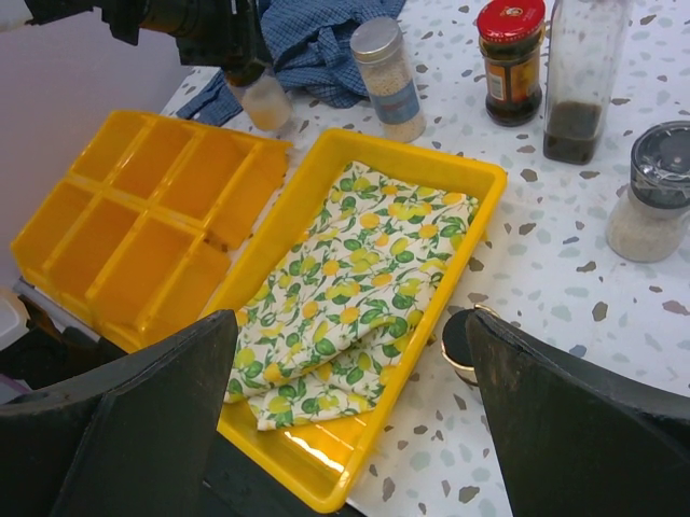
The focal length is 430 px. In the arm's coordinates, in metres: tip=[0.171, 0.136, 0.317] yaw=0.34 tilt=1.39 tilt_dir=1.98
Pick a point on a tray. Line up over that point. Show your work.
Tray: at (317, 460)
Spot straight below the gripper: (466, 427)
Gap right in the picture ~ -0.151 m
Gap up in the picture ~ -0.025 m
Picture right, in the arm's axes = (cos(yaw), sin(yaw)) = (cos(0.34), sin(0.34)) = (0.943, 0.333)
Picture up, in the arm's axes = (-sin(yaw), cos(yaw)) = (-0.333, 0.943)
Move = gap right * picture right + gap up * picture up = -0.151 * (0.943, 0.333) + (-0.025) * (-0.333, 0.943) = (-0.134, -0.074) m
Target = tip + move = (0.171, 0.136) + (-0.134, -0.074) = (0.037, 0.062) m
Length of the move = sqrt((-0.134)**2 + (-0.074)**2) = 0.153 m
Already lined up (within 0.02 m)? 0.153 >= 0.02, so no
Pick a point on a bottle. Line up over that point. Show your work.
Bottle: at (588, 27)
Spot straight below the gripper: (466, 427)
Gap right in the picture ~ 0.155 m
Gap up in the picture ~ 0.274 m
Picture right, in the arm's axes = (cos(yaw), sin(yaw)) = (cos(0.34), sin(0.34)) = (0.943, 0.333)
Picture up, in the arm's axes = (-sin(yaw), cos(yaw)) = (-0.333, 0.943)
Move = gap right * picture right + gap up * picture up = 0.155 * (0.943, 0.333) + 0.274 * (-0.333, 0.943) = (0.055, 0.310) m
Target = tip + move = (0.171, 0.136) + (0.055, 0.310) = (0.226, 0.446) m
Length of the move = sqrt(0.055**2 + 0.310**2) = 0.315 m
Already lined up (within 0.02 m)? 0.315 >= 0.02, so no
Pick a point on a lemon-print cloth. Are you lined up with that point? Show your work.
Lemon-print cloth: at (331, 318)
Spot straight below the gripper: (466, 427)
Gap right in the picture ~ -0.114 m
Gap up in the picture ~ 0.104 m
Picture right, in the arm's axes = (cos(yaw), sin(yaw)) = (cos(0.34), sin(0.34)) = (0.943, 0.333)
Picture up, in the arm's axes = (-sin(yaw), cos(yaw)) = (-0.333, 0.943)
Move = gap right * picture right + gap up * picture up = -0.114 * (0.943, 0.333) + 0.104 * (-0.333, 0.943) = (-0.142, 0.060) m
Target = tip + move = (0.171, 0.136) + (-0.142, 0.060) = (0.029, 0.196) m
Length of the move = sqrt((-0.142)**2 + 0.060**2) = 0.154 m
Lined up (within 0.02 m)? 0.154 >= 0.02, so no
